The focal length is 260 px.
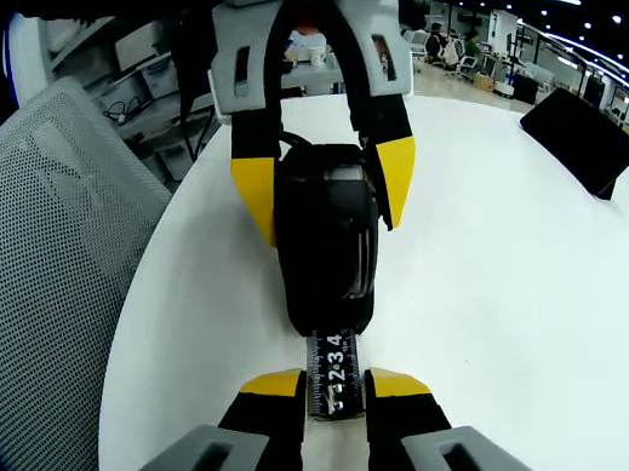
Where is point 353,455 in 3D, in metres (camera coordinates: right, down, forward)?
(0.017, 0.106, 0.089)

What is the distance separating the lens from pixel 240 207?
0.742ft

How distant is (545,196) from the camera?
206 millimetres

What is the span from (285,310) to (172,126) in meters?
1.65

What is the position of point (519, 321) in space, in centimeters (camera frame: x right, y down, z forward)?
(13.5, 5.5, 12.3)

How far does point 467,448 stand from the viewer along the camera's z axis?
0.04 metres

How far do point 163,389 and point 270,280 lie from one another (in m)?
0.10

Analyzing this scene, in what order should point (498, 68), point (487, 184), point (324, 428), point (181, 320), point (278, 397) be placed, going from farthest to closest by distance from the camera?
1. point (498, 68)
2. point (487, 184)
3. point (181, 320)
4. point (324, 428)
5. point (278, 397)

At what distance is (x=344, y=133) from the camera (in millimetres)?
313

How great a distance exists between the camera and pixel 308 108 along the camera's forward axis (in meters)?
0.40

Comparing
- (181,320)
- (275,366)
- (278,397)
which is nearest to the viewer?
(278,397)

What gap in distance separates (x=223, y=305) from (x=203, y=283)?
2.7 cm

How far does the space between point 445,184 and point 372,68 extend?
0.532 feet

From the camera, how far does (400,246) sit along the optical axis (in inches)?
6.99

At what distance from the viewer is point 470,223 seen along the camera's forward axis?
0.19m

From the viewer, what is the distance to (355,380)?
10.8cm

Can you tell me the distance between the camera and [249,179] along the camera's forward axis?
4.43 inches

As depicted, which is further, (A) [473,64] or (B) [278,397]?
(A) [473,64]

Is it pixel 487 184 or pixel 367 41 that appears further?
pixel 487 184

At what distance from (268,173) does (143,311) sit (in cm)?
14.5

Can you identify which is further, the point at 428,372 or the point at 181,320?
the point at 181,320

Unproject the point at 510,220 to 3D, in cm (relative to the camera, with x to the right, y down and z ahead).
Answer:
(17.8, -1.6, 18.5)

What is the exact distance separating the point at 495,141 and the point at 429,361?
1.132 ft
